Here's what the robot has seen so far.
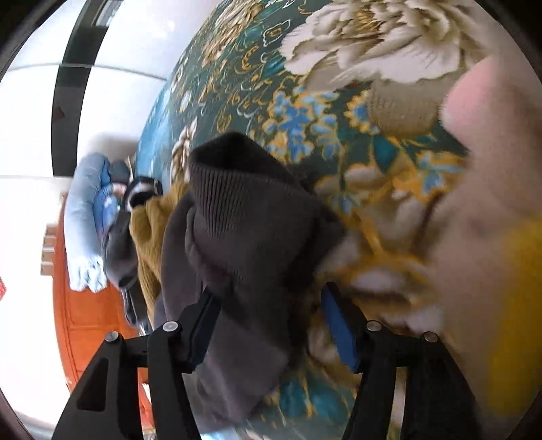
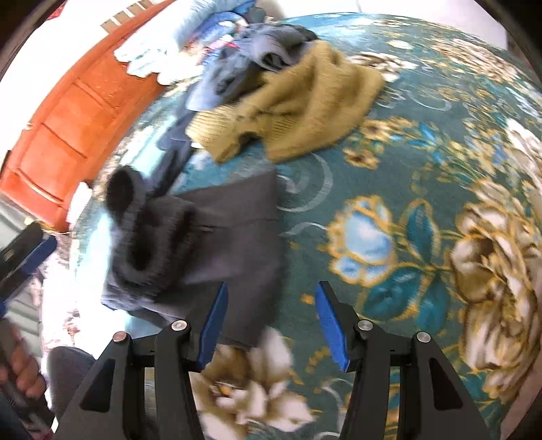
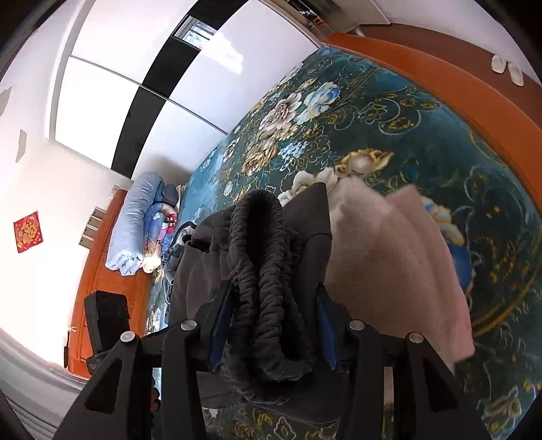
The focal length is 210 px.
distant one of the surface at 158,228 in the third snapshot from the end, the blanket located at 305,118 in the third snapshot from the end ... the surface at 158,228 in the third snapshot from the end
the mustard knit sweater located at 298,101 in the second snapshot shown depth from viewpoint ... 0.240 meters
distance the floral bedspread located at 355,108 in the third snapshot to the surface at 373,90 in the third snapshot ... 0.083 meters
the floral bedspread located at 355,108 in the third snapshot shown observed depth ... 0.432 meters
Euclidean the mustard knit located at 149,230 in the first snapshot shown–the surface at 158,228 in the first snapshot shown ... 0.026 meters
